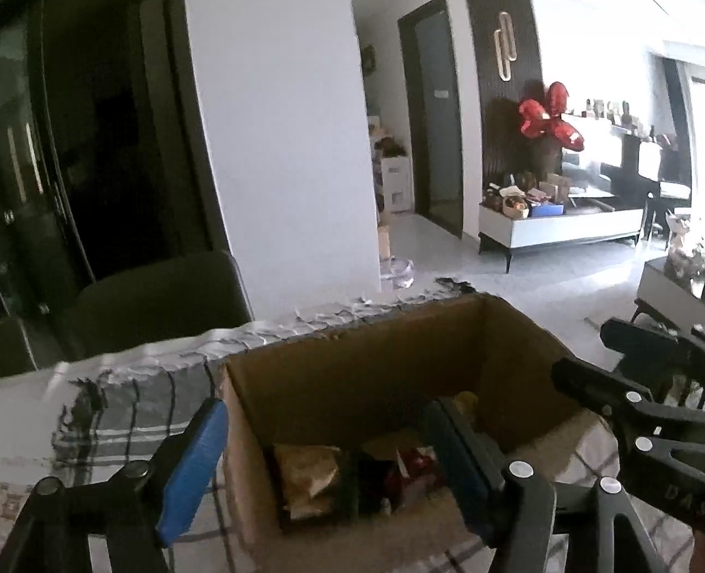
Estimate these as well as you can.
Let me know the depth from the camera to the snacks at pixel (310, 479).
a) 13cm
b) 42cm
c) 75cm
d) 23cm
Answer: d
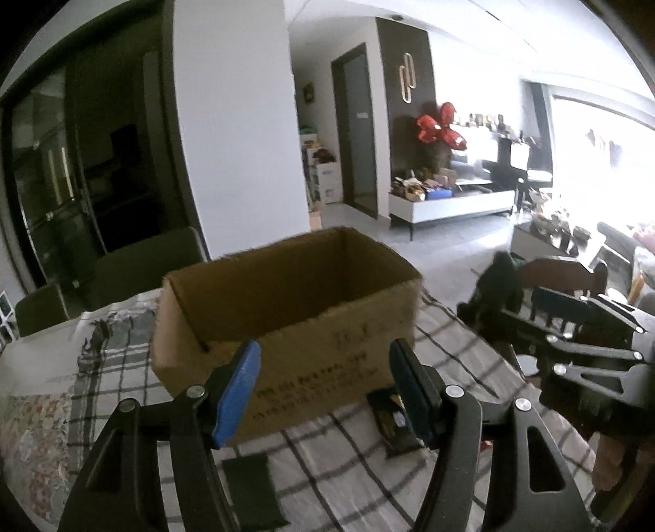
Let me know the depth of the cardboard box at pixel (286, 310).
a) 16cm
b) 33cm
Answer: b
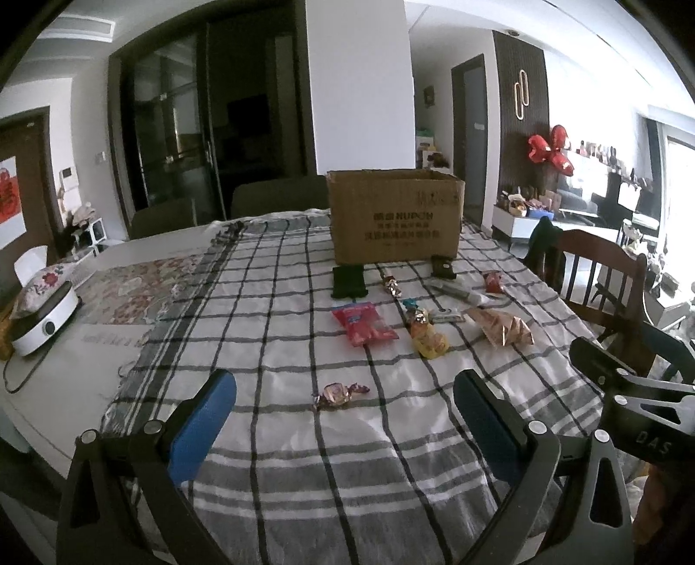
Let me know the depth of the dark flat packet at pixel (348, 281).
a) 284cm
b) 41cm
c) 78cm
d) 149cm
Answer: b
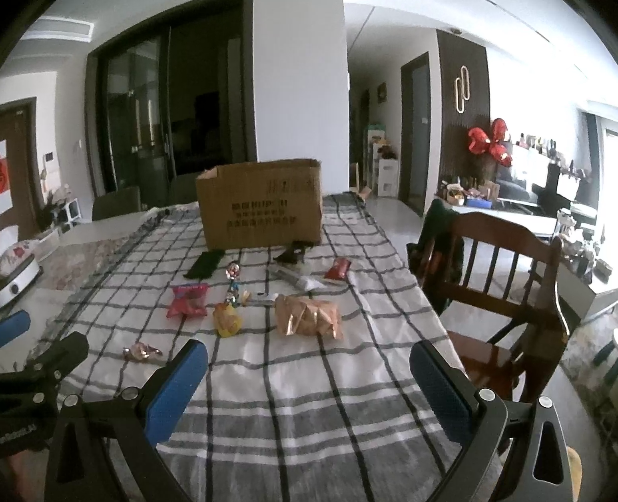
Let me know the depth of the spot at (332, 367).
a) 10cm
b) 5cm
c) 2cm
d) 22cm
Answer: d
